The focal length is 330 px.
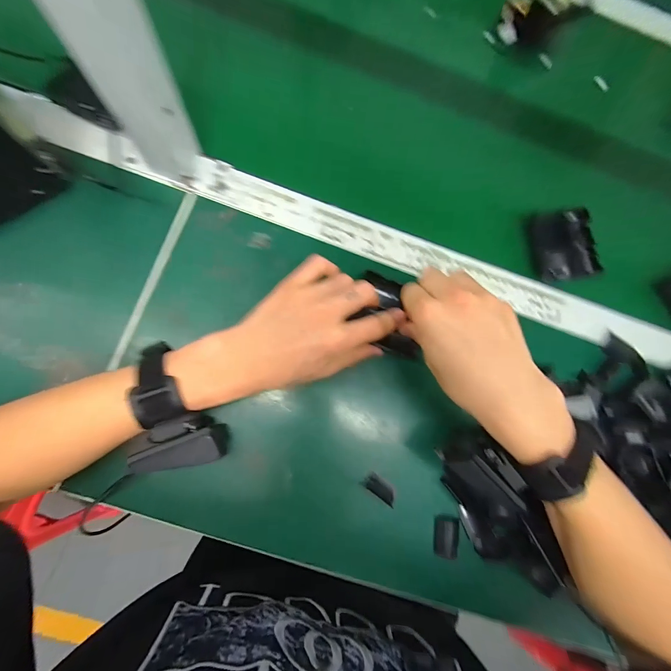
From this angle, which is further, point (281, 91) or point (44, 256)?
point (281, 91)

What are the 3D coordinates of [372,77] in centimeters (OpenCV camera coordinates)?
(5.0, -35.1, 44.6)

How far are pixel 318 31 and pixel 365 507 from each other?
0.578m

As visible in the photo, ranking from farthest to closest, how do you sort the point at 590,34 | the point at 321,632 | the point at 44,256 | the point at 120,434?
1. the point at 590,34
2. the point at 44,256
3. the point at 120,434
4. the point at 321,632

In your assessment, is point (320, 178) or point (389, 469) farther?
point (320, 178)

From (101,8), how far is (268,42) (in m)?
0.294

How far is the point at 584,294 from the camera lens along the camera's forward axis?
45.6 centimetres

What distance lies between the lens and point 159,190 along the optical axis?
32.7 cm

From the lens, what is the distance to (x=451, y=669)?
0.834 feet

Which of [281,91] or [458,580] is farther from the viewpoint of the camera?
[281,91]

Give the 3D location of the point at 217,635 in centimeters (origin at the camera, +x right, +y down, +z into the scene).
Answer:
(-7.7, 19.5, 21.4)

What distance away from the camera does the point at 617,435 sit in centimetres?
31.2

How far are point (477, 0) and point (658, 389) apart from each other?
0.492 m

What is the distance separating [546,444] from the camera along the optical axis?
0.710 ft

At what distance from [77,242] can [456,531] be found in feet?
1.523

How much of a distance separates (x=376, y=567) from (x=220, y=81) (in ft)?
1.946

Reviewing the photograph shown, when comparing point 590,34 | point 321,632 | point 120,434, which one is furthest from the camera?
point 590,34

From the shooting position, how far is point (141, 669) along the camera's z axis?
0.628ft

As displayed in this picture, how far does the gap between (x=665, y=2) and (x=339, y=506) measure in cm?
78.5

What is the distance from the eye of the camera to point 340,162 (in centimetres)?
50.2

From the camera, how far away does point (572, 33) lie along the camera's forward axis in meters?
0.408

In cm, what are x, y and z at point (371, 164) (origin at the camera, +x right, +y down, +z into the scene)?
(5.5, -25.9, 49.7)

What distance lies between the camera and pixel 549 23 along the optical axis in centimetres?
40.4
